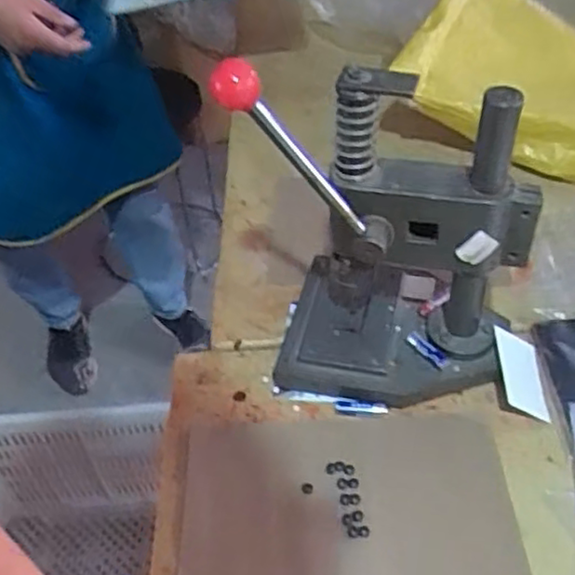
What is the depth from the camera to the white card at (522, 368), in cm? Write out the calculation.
Edge pixels: (495, 325), (550, 423)
Actual size parallel to the image plane ≈ 10.8 cm
Size in the image = √((550 − 495)² + (423 − 325)²) = 112 px
Focal length ≈ 690 px
Depth = focal length × actual size ÷ size in the image = 690 × 10.8 ÷ 112 = 66.5 cm
